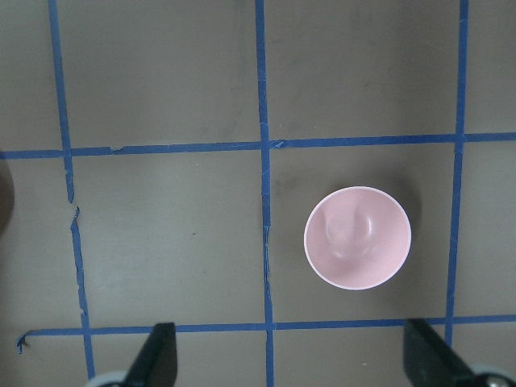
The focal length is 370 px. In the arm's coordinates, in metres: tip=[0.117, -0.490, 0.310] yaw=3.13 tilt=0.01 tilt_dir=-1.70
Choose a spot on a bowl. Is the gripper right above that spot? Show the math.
Bowl: pixel (356, 237)
Where the gripper would land: (271, 217)
Offset right in the picture: about 0.106 m
Offset up in the picture: about -0.028 m
Picture right, in the arm's axes = (cos(yaw), sin(yaw)) = (cos(3.13), sin(3.13)) = (-1.000, 0.012)
Picture up, in the arm's axes = (-sin(yaw), cos(yaw)) = (-0.012, -1.000)
Move = offset right * picture right + offset up * picture up = 0.106 * (-1.000, 0.012) + (-0.028) * (-0.012, -1.000) = (-0.106, 0.029) m
New position = tip + move = (0.117, -0.490) + (-0.106, 0.029) = (0.011, -0.461) m
Length of the move = sqrt((-0.106)^2 + 0.029^2) = 0.110 m
Lined up (within 0.02 m)? 0.110 >= 0.02, so no
